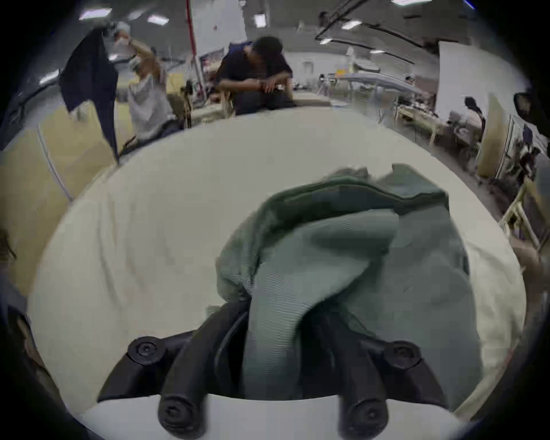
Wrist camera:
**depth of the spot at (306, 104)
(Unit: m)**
1.322m

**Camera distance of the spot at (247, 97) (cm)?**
89.7cm

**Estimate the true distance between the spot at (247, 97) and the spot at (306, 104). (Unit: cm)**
72.0cm

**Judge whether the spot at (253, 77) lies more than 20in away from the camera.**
Yes

